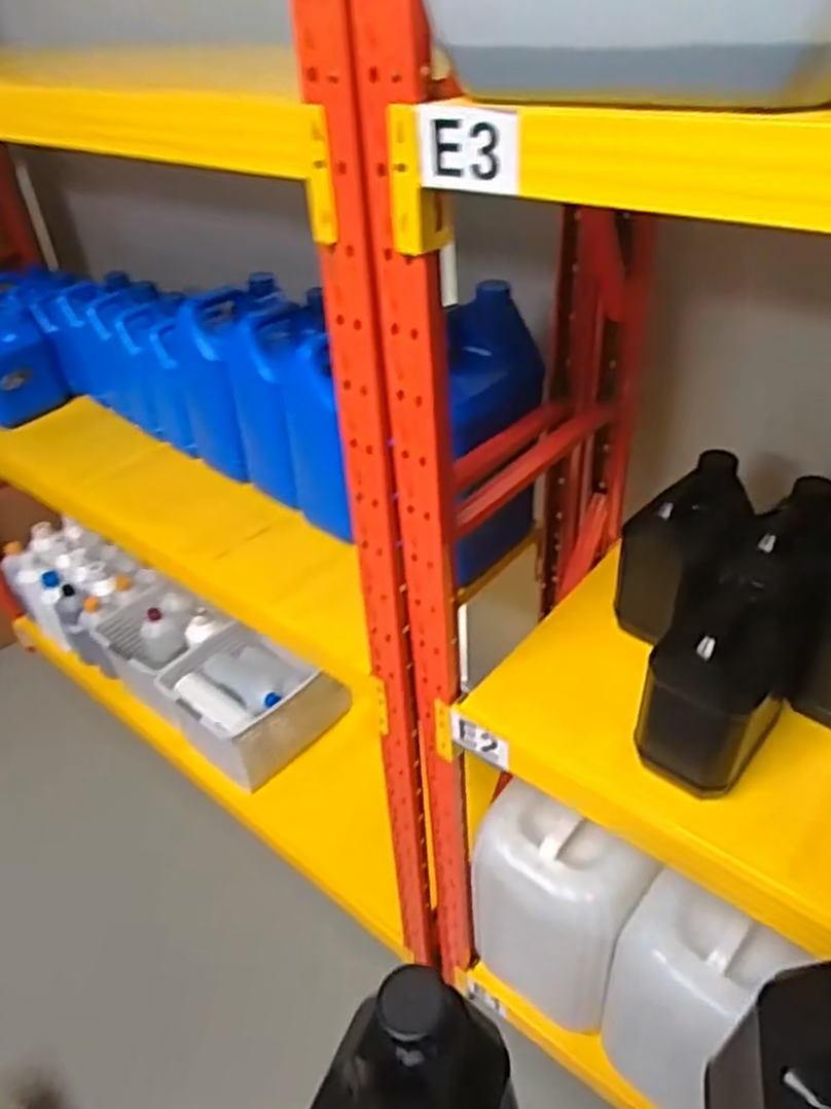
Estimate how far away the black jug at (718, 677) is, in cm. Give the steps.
Endpoints: (719, 584), (719, 796)
True size ≈ 21.0 cm
Size in pixels = 796 − 584 = 212 px
Focal length ≈ 780 px
Distance = focal length × true size ÷ size in pixels = 780 × 21.0 ÷ 212 = 77.3 cm
